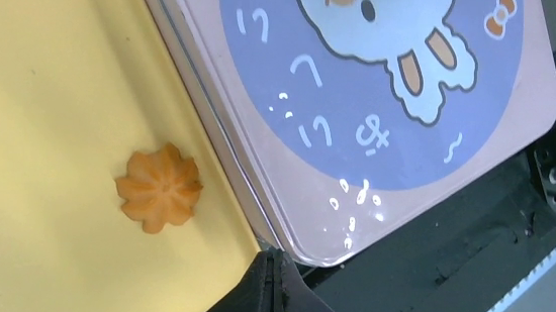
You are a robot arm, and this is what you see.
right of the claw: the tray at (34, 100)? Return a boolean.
false
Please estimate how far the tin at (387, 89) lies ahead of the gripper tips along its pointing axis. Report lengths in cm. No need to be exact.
8 centimetres
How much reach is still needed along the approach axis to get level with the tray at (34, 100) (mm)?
70 millimetres
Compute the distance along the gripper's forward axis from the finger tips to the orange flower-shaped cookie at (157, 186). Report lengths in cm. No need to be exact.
5 centimetres
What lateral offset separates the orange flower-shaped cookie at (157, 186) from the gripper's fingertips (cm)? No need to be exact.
left 6 centimetres
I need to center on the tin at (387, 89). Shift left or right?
right
